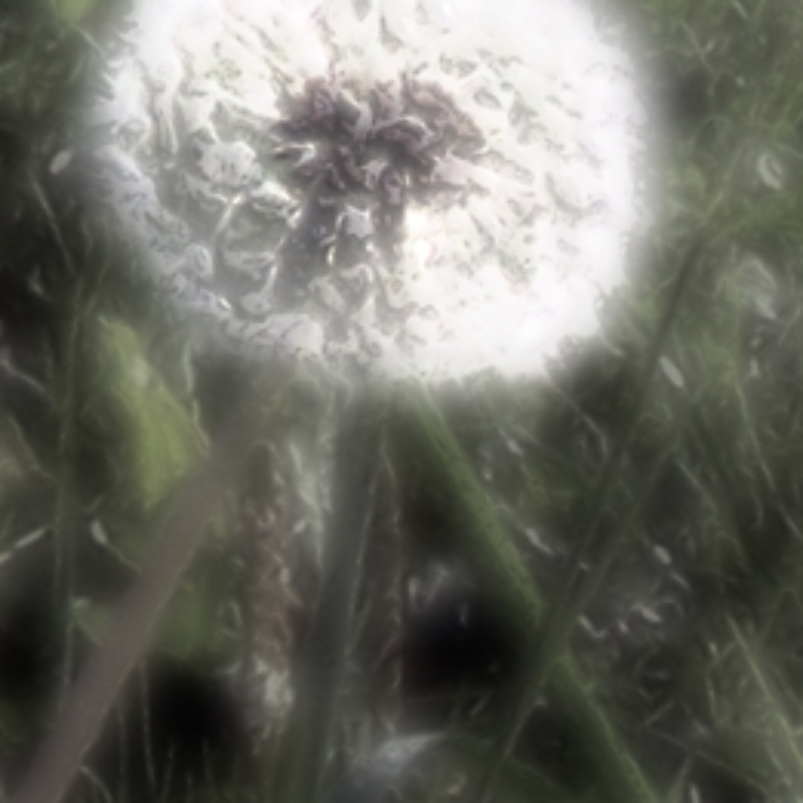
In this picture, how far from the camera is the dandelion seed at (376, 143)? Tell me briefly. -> The range from the camera to the dandelion seed at (376, 143) is 14.6 centimetres.
